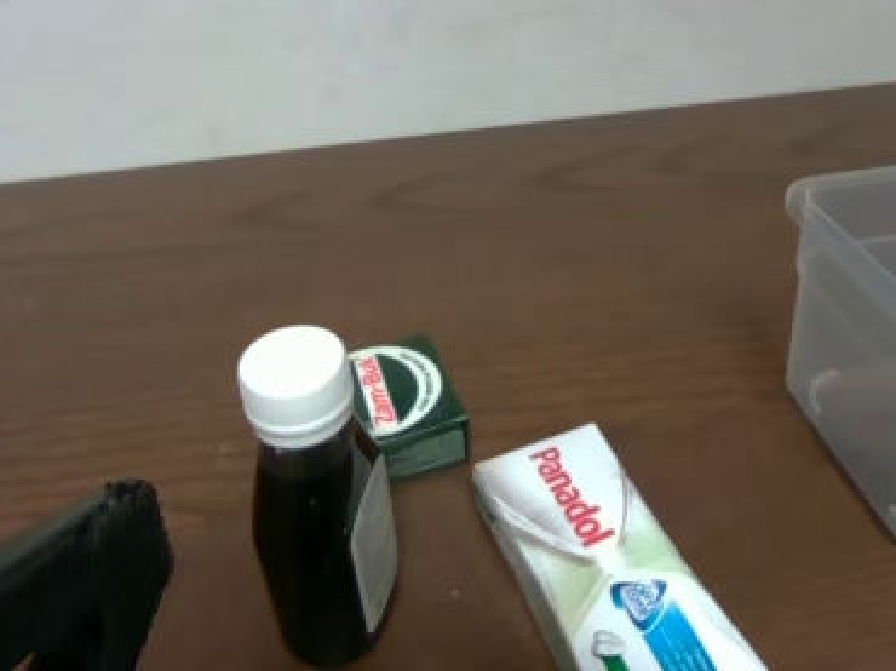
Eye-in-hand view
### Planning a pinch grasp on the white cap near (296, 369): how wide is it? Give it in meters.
0.028 m.

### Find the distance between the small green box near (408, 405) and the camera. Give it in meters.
0.320 m.

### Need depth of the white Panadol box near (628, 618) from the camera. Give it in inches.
9.1 in.

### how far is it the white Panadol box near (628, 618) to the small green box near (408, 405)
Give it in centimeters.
12.6 cm.

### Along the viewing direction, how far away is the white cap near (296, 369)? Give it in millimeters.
207 mm.

